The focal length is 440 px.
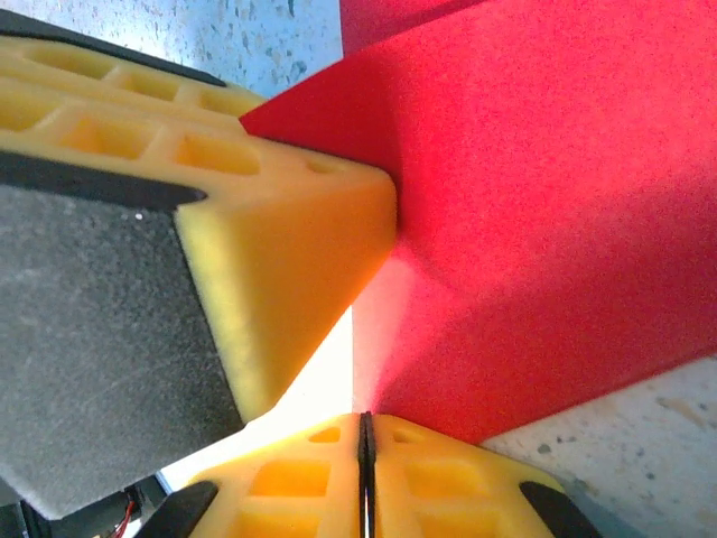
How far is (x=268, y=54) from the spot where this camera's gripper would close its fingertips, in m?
0.086

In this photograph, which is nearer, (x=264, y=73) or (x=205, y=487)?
(x=205, y=487)

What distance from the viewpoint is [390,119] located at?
0.212ft

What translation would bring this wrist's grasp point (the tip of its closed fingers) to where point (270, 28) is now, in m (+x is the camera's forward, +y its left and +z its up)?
(0.001, 0.021, 0.088)

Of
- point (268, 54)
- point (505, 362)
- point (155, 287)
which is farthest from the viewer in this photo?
point (268, 54)

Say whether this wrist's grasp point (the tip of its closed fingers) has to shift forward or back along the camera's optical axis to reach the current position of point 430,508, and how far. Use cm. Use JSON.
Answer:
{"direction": "back", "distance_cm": 3.6}

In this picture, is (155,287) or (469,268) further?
(469,268)

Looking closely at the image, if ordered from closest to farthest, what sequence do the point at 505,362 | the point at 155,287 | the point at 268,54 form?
the point at 155,287
the point at 505,362
the point at 268,54

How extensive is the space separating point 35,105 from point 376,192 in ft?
0.144

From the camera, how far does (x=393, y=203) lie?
72 mm

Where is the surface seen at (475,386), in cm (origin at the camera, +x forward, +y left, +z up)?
(7.1, -1.9, -1.8)

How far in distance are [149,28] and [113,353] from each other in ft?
0.454

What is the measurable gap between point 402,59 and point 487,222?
25 millimetres

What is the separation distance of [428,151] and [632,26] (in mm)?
28

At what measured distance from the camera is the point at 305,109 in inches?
2.46

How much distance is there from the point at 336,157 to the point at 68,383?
4.6 centimetres

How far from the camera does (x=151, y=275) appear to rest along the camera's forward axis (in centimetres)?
4.4

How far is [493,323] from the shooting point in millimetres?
66

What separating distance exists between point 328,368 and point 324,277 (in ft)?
0.169

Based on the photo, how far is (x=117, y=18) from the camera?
16.6 cm

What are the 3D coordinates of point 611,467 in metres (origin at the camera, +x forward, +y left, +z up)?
(0.059, -0.034, -0.026)

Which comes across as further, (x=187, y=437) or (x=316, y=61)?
(x=316, y=61)

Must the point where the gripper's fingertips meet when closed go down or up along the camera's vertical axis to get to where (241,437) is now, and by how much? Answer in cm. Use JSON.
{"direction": "down", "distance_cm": 2.7}

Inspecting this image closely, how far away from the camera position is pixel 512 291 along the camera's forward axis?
6.2 cm

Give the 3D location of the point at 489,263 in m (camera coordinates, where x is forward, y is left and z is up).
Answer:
(0.063, -0.019, 0.001)

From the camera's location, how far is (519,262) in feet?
0.197

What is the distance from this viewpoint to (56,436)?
0.053m
